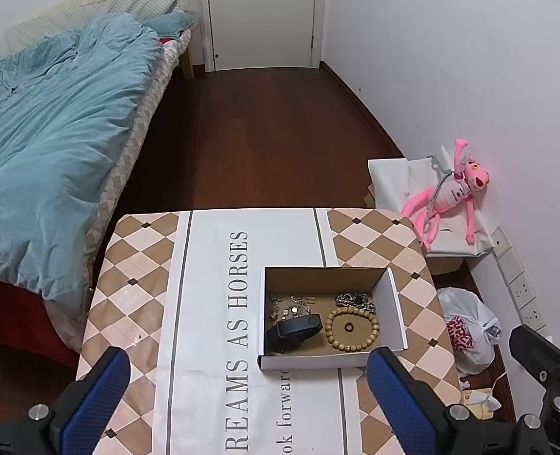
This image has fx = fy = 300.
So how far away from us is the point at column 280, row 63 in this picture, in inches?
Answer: 87.9 inches
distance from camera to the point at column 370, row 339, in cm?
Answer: 38.9 centimeters
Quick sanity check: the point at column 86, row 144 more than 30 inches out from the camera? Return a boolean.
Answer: False
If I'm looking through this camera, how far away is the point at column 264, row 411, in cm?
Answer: 32.3 centimeters
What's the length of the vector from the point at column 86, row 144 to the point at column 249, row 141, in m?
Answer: 1.036 meters
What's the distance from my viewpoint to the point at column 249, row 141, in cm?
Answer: 147.7 centimeters
